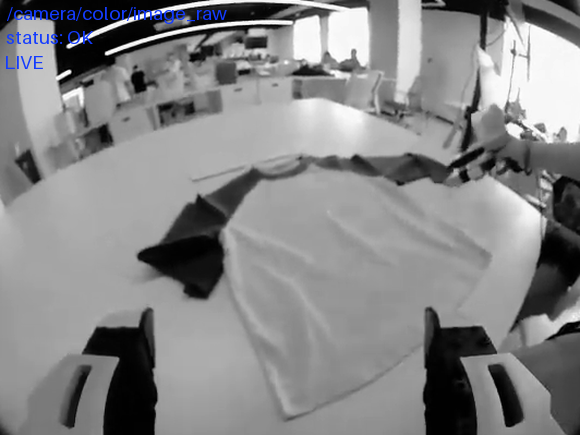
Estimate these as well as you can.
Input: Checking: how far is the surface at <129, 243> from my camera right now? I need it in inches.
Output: ~12.8 inches
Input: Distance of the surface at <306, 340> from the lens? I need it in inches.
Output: ~8.4 inches
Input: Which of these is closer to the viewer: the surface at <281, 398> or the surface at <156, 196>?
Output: the surface at <281, 398>
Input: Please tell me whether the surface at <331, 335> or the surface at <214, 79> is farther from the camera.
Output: the surface at <214, 79>
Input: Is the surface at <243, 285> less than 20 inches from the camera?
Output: yes
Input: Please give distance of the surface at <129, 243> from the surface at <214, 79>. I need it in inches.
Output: ~89.2 inches
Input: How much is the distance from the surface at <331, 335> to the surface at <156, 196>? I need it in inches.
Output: ~16.8 inches
